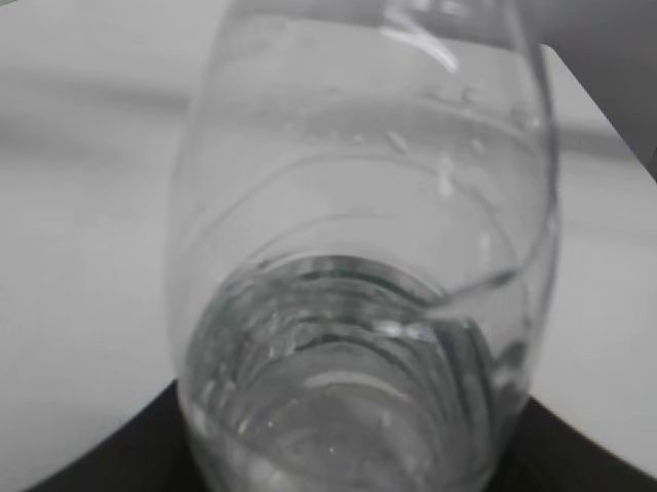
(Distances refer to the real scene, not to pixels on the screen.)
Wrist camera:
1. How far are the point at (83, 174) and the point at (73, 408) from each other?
roughly 15.1 cm
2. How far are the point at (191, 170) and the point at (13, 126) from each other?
roughly 11.7 cm
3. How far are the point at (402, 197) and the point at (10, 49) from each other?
roughly 35.0 cm
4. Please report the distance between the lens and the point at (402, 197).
The depth is 29.3 cm.
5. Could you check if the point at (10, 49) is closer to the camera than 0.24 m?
Nope.
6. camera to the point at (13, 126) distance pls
Looks like 31.2 cm.
